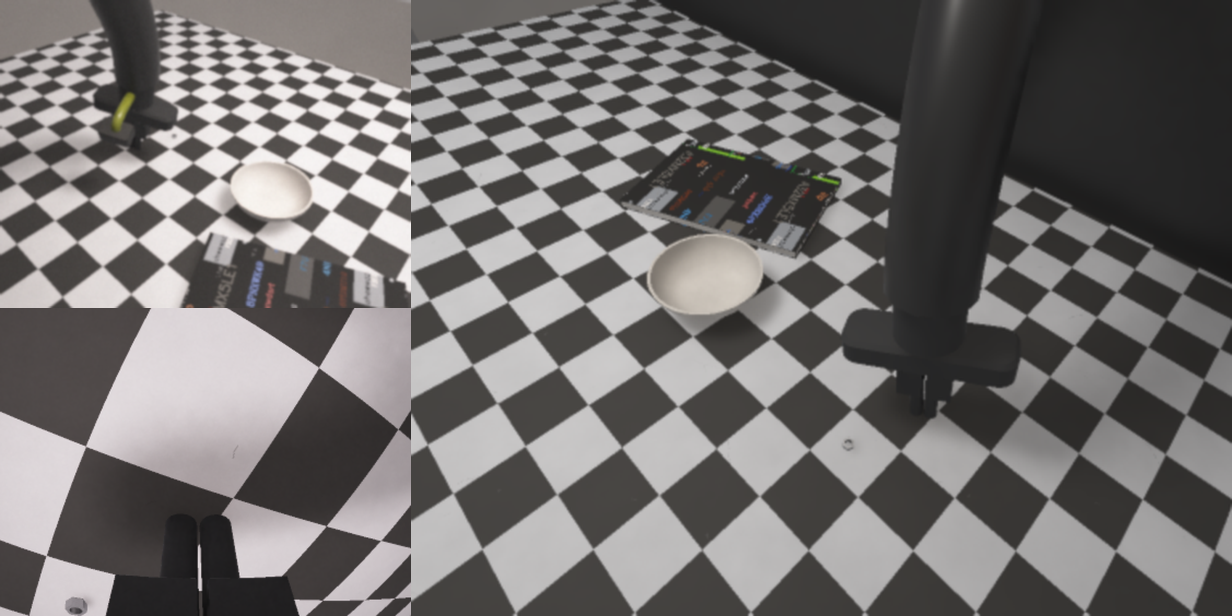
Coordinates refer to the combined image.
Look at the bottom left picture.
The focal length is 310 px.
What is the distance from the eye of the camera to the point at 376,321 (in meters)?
0.093

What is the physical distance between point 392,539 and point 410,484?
0.046 meters

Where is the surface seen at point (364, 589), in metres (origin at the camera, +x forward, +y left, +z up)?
(0.202, -0.119, -0.098)

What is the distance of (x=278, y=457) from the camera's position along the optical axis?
11.4 centimetres

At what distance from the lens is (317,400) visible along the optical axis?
105mm

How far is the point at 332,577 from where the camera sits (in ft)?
0.574

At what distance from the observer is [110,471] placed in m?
0.102

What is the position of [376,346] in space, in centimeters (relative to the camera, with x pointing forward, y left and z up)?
(9.8, -6.4, 4.1)

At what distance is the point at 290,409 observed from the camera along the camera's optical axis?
104 mm

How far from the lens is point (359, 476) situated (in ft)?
0.431

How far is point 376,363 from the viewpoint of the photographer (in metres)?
0.102
